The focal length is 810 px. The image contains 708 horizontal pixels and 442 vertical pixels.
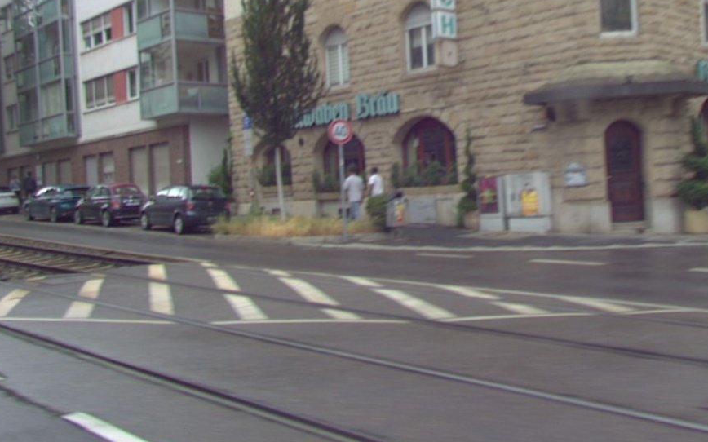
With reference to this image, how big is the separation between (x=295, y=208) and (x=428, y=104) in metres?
7.08

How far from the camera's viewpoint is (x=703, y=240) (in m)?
17.2

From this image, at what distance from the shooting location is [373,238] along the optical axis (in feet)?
66.3

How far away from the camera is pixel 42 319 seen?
33.4 feet

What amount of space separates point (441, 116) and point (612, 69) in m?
5.39

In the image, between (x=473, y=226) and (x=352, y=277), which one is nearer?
(x=352, y=277)

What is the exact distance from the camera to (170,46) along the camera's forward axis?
32562 millimetres

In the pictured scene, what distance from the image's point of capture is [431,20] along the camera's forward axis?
23.1 m

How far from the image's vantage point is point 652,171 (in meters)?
19.0

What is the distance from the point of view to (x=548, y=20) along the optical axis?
1969 centimetres

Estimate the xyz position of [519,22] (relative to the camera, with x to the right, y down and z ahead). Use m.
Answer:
(4.26, -4.95, 20.39)

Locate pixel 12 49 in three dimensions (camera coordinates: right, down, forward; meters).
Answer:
(-19.54, -9.62, 47.76)

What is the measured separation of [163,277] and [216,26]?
21879mm

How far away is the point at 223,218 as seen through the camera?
25.4 meters

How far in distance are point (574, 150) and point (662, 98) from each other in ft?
7.75

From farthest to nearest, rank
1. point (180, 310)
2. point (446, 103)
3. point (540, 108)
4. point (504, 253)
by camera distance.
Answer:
point (446, 103) → point (540, 108) → point (504, 253) → point (180, 310)

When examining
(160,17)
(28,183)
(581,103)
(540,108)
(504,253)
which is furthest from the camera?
(28,183)

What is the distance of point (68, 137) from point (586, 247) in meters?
31.1

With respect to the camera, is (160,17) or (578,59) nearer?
(578,59)

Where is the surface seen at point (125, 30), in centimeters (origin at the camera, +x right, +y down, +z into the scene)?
(-1039, -847, 3761)

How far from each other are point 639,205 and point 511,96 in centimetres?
420

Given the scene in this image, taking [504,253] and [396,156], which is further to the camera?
[396,156]

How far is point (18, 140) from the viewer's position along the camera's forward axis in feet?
157
